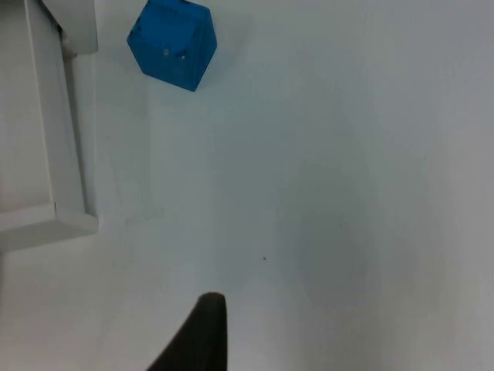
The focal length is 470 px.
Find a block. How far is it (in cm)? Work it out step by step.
Position in the image: (171, 45)
Edge pixels: (134, 24), (212, 55)
Span in the image = √((212 - 134)² + (55 - 24)²) = 84 px
True span ≈ 6.9 cm
Distance = focal length × true span / span in the image = 470 × 6.9 / 84 = 38.6 cm
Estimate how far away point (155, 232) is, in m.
0.363
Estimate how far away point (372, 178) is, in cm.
36.4
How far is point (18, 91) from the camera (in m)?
0.411
